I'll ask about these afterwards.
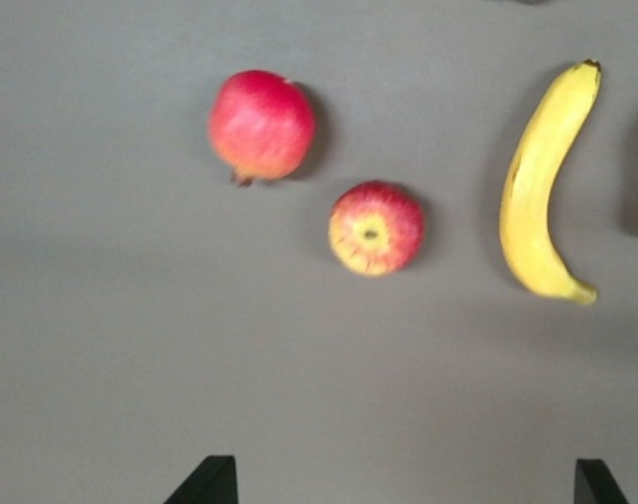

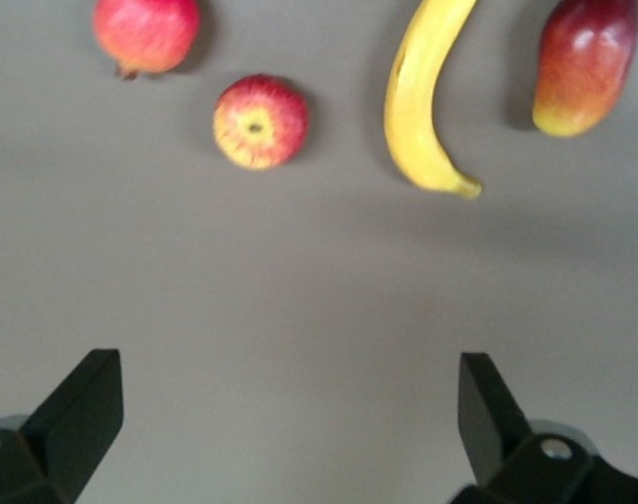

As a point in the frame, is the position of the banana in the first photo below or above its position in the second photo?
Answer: below
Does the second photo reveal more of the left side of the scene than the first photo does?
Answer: no
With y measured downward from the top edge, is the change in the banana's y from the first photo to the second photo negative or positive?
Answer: negative
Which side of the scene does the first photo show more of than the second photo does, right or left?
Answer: left
